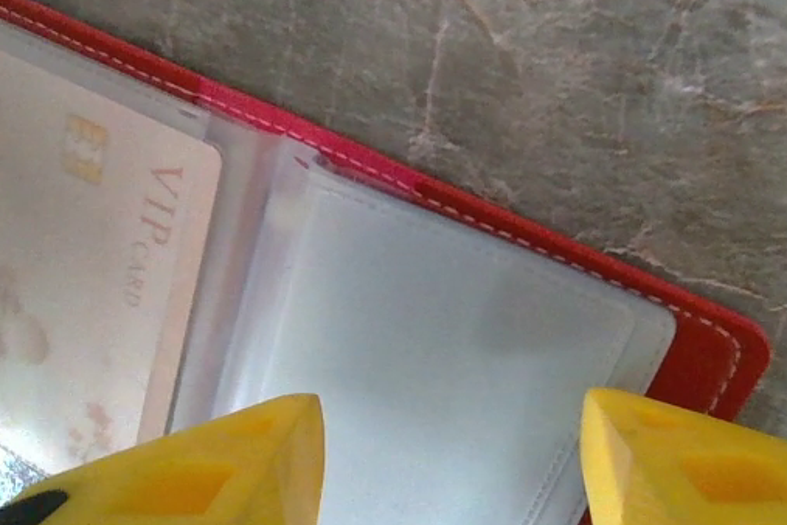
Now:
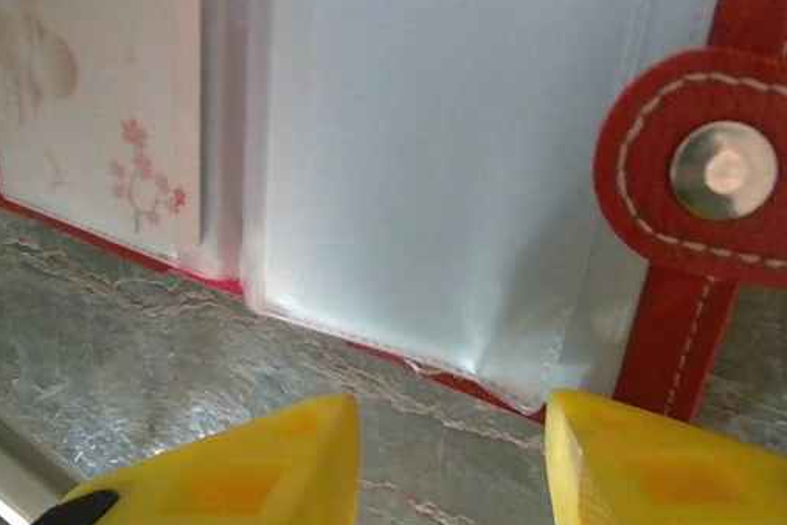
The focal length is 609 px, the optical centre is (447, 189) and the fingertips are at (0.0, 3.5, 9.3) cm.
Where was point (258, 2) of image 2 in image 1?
[236, 348]
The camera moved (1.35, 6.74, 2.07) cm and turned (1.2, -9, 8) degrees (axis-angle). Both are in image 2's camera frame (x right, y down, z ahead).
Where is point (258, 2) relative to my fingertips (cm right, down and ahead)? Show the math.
Same point in image 1: (236, 348)
Lens distortion: small
With the camera's turn undone = (236, 348) rotated by (-1.2, 9, -8) degrees = (361, 376)
Parallax in y = 376 - 2 = 374 px
Pixels from centre = 376 - 189 = 187 px
Depth = (focal length * move down - pixels from centre * move ahead) / parallax = (609 * 6.74 - 187 * 2.07) / 374 = (4104.66 - 387.09) / 374 = 3717.57 / 374 = 9.9 cm
Right of the camera = (x - centre x) * depth / focal length = (258 - 447) * 9.9 / 609 = -3.1 cm
Down from the camera = (y - centre y) * depth / focal length = (2 - 189) * 9.9 / 609 = -3.0 cm
Offset = (right, down, depth) - fingertips = (-3.1, -3.0, 9.9) - (0.0, 3.5, 9.3) = (-3.1, -6.5, 0.6) cm
Would the fingertips close on that exact spot? no
